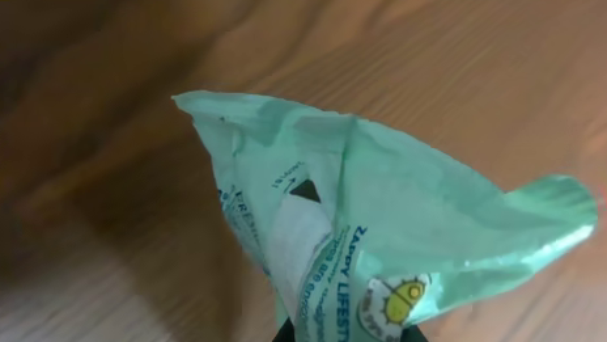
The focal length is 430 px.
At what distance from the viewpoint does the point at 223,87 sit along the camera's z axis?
0.16m

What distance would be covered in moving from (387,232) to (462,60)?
20.1 centimetres

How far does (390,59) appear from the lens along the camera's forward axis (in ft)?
0.69

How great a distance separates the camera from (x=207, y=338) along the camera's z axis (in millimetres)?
153

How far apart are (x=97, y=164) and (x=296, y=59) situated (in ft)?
0.28

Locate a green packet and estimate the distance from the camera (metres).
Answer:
[373,261], 0.073 metres

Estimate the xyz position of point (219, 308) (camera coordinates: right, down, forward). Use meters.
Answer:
(-0.030, 0.050, 0.155)

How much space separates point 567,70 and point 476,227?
1.080ft

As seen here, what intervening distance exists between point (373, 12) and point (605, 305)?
1.286 ft

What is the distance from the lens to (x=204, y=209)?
153 mm

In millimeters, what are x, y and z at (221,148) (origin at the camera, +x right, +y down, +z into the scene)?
(-20, -5, 108)

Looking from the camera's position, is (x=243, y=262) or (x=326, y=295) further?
(x=243, y=262)

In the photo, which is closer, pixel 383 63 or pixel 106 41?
pixel 106 41

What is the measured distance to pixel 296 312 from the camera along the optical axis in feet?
0.24

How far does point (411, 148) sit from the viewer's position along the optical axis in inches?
3.58

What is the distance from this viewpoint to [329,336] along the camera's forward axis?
71 mm

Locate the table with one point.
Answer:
[86,341]

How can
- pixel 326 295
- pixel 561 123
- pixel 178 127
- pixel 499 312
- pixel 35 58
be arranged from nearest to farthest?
pixel 326 295, pixel 35 58, pixel 178 127, pixel 499 312, pixel 561 123

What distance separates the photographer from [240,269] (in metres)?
0.16
